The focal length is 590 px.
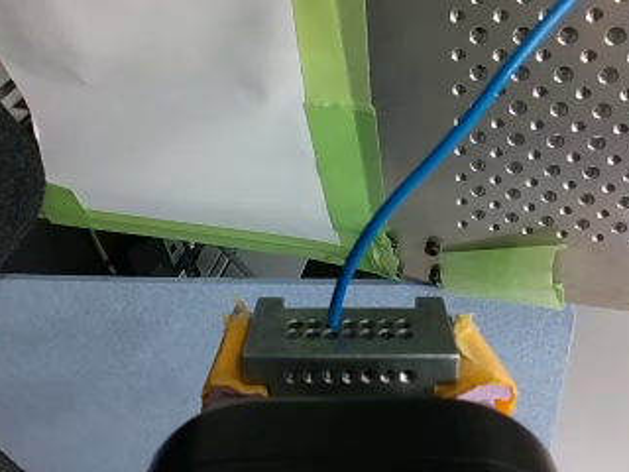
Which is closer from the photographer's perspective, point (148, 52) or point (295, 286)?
point (148, 52)

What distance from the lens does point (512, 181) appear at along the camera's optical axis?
0.342 m

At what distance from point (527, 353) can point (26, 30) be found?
1.418 ft

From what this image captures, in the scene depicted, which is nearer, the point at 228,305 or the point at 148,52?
the point at 148,52

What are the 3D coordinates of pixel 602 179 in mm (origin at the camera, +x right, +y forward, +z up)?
(158, 320, 31)

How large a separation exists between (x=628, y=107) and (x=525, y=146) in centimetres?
5.4

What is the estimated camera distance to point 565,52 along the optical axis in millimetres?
276

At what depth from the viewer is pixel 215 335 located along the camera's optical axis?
1.665ft

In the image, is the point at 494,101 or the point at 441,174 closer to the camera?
the point at 494,101

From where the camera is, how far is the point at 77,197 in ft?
1.726

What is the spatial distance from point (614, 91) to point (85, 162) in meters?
0.385

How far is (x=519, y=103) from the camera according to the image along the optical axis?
308 millimetres

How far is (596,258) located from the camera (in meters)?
0.364

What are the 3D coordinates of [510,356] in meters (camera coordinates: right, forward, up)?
(0.159, 0.474, -0.098)

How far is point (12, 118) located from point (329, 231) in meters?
0.273

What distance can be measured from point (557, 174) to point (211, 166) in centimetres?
23.3

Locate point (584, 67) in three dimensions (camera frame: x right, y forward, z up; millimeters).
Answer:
(128, 278, 79)

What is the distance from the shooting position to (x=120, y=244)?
910 mm

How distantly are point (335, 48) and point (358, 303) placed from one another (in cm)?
21.2

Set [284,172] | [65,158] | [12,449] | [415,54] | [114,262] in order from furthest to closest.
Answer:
1. [114,262]
2. [12,449]
3. [65,158]
4. [284,172]
5. [415,54]

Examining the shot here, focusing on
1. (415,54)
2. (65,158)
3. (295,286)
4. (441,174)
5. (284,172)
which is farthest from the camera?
(65,158)

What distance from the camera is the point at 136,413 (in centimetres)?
61.5

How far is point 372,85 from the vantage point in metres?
0.328
